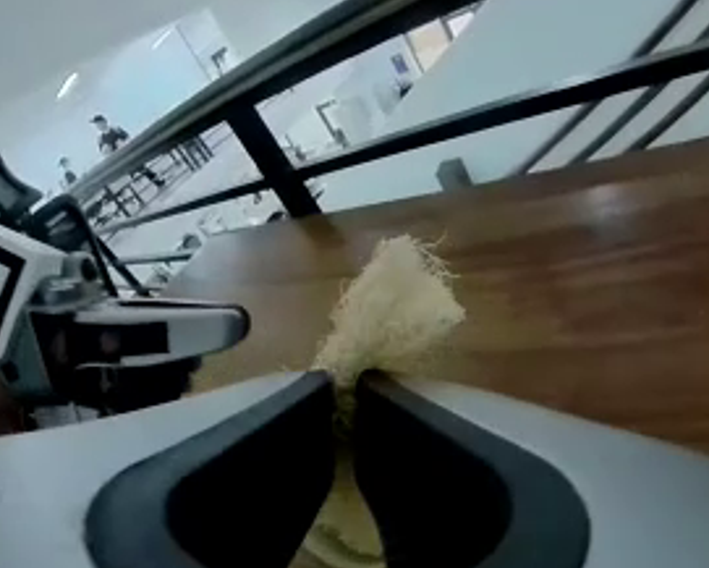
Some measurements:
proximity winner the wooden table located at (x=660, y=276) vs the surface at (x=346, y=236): wooden table located at (x=660, y=276)
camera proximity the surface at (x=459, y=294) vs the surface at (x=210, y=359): surface at (x=459, y=294)
